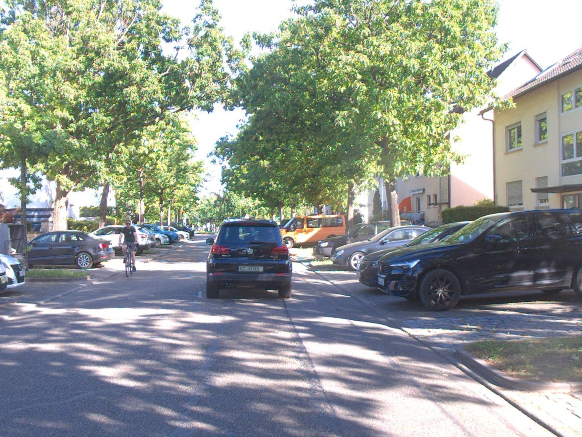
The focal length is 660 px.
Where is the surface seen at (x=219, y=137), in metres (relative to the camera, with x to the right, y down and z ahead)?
(-5.18, -5.58, 47.32)

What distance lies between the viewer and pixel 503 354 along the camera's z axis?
7583 mm

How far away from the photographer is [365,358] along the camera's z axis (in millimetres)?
7783

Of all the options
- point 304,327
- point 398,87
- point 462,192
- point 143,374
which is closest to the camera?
point 143,374

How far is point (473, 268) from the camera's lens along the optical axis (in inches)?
468

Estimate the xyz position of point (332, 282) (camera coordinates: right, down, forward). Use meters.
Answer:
(1.15, 1.70, 18.14)

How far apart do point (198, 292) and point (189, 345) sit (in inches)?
269

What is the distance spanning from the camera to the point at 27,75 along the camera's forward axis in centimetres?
1982

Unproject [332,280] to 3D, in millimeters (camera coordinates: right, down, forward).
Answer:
(1172, 1686, 18612)

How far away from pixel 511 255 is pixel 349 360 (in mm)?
5492

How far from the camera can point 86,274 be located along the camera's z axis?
68.1ft

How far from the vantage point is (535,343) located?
26.0 feet

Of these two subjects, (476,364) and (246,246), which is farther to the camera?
(246,246)

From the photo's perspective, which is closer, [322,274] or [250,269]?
[250,269]

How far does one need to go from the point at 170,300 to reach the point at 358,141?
1291 centimetres

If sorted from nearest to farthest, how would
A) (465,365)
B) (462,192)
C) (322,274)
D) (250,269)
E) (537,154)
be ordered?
(465,365) < (250,269) < (322,274) < (537,154) < (462,192)

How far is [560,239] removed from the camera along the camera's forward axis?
12149 mm

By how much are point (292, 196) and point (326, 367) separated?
47550 millimetres

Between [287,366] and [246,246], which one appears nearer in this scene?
[287,366]

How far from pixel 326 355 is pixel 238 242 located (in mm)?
5515

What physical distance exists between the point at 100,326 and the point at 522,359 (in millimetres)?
6262

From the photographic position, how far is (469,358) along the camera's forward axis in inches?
304

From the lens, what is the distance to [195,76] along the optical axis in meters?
25.9
